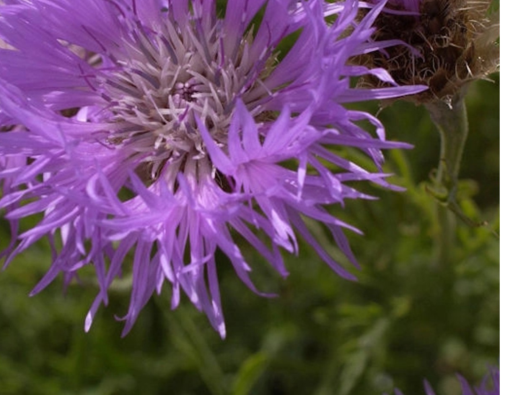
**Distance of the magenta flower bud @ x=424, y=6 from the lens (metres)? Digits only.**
0.157

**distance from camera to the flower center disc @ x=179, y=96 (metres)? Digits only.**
0.168

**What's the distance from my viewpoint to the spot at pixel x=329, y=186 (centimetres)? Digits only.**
14.4

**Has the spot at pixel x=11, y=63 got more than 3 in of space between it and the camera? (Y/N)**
Y.

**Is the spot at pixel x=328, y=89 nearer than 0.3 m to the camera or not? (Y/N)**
Y.

